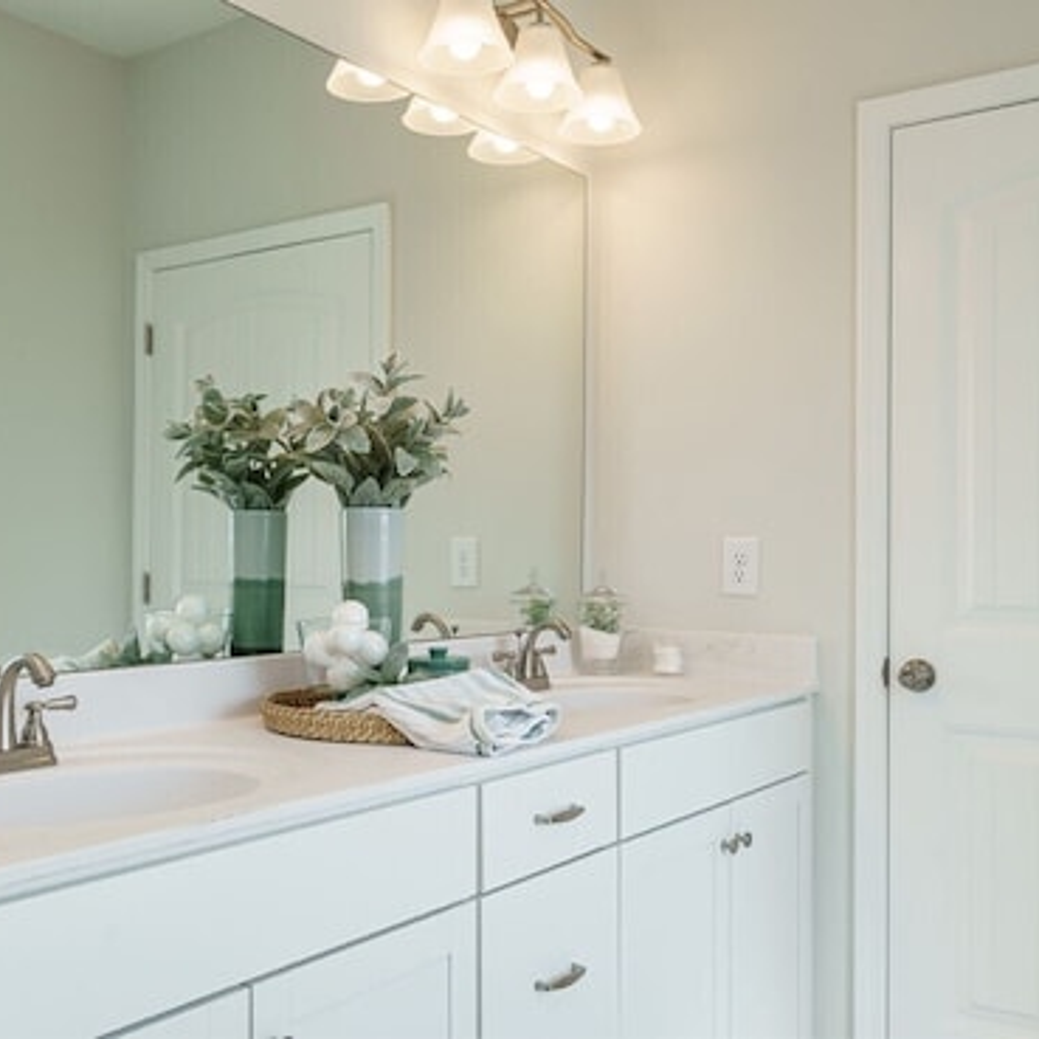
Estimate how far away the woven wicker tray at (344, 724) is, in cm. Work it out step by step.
Opposite edges: (263, 725), (406, 738)
Real size ≈ 19.2 cm
Size in pixels = √((406 − 263)² + (738 − 725)²) = 144 px
Focal length ≈ 1220 px
Distance from the camera = focal length × real size / size in pixels = 1220 × 19.2 / 144 = 162.7 cm
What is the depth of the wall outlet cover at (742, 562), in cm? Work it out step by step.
Opposite edges: (740, 536), (740, 595)
Real size ≈ 11.9 cm
Size in pixels = 595 − 536 = 59 px
Distance from the camera = focal length × real size / size in pixels = 1220 × 11.9 / 59 = 246.1 cm
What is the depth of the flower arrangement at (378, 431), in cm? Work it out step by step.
Opposite edges: (337, 500), (464, 399)
Real size ≈ 25.6 cm
Size in pixels = √((464 − 337)² + (500 − 399)²) = 162 px
Distance from the camera = focal length × real size / size in pixels = 1220 × 25.6 / 162 = 192.8 cm
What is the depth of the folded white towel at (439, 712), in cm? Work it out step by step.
Opposite edges: (321, 708), (558, 708)
Real size ≈ 31.0 cm
Size in pixels = 558 − 321 = 237 px
Distance from the camera = focal length × real size / size in pixels = 1220 × 31.0 / 237 = 159.6 cm
